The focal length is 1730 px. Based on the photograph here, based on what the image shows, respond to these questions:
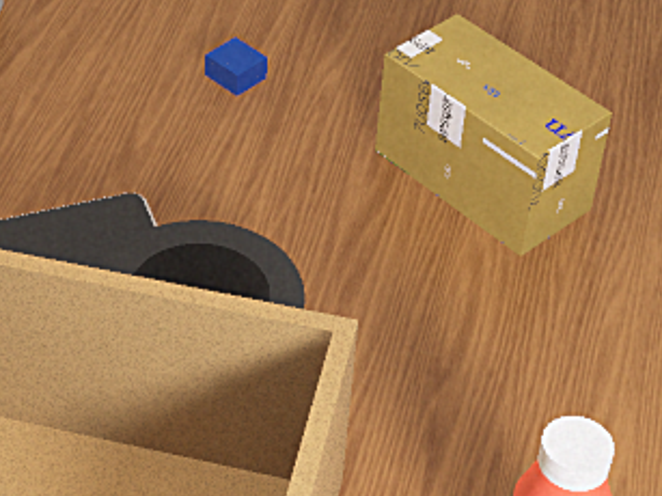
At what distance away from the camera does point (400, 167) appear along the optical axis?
3.497 feet

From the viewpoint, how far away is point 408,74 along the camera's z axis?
1.016 m

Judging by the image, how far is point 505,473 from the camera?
905 mm

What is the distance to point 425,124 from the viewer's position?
1.026 meters

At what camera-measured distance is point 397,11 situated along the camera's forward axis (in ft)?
3.875

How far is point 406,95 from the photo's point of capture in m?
1.027

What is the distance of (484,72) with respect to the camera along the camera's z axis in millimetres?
1015

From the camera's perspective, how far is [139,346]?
842 mm
